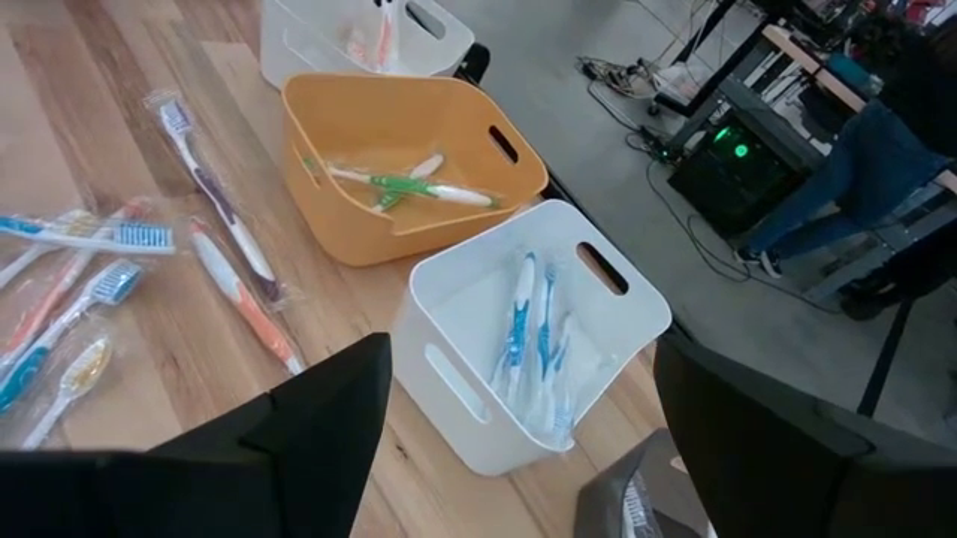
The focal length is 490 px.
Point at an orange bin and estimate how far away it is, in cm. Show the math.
Pixel: (370, 121)
Opposite edges: (286, 169), (545, 169)
Apparent size = 545 - 286 = 259 px
Actual size ≈ 21.6 cm
Depth = focal length · actual size / apparent size = 490 · 21.6 / 259 = 40.9 cm
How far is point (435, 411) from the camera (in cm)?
31.6
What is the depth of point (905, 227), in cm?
237.2
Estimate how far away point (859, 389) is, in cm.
241.0
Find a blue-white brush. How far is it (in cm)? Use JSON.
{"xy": [108, 289], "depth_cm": 27.3}
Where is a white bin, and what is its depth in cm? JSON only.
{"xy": [453, 314], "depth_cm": 38.5}
